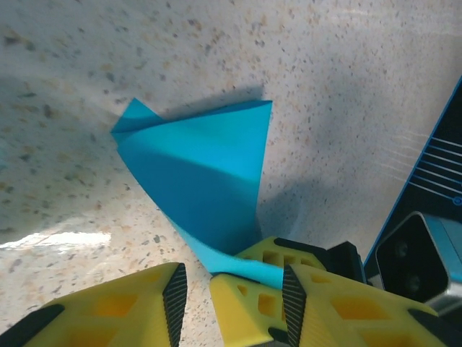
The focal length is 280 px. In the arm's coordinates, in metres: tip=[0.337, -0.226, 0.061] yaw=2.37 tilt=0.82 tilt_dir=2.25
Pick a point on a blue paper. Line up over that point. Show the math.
Blue paper: pixel (198, 164)
Going straight down, the gripper lands at: (152, 209)
Error right in the picture ≈ 0.024 m
Error up in the picture ≈ 0.016 m
Picture right, in the arm's axes = (cos(yaw), sin(yaw)) = (cos(2.37), sin(2.37)) = (-0.717, 0.697)
Picture up, in the arm's axes = (-sin(yaw), cos(yaw)) = (-0.697, -0.717)
Move = error right · picture right + error up · picture up = 0.024 · (-0.717, 0.697) + 0.016 · (-0.697, -0.717) = (-0.028, 0.005) m
Target = tip + move = (0.337, -0.226) + (-0.028, 0.005) = (0.309, -0.221) m
Distance to move = √((-0.028)² + 0.005²) = 0.028 m
Lined up before moving (within 0.02 m)? 0.028 ≥ 0.02, so no
